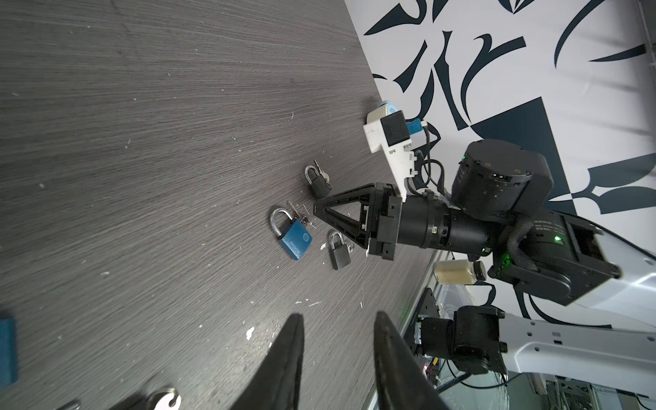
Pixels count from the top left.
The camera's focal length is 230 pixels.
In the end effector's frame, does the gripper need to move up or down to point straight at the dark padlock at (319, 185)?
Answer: It's down in the gripper's frame.
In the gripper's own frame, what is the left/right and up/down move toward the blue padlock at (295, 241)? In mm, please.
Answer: You'd move 49mm left and 89mm down.
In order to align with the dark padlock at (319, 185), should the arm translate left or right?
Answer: Left for the dark padlock at (319, 185).
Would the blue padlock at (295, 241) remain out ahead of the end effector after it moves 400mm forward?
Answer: nope
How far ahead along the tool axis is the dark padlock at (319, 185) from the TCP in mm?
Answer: 253mm from the fingertips.
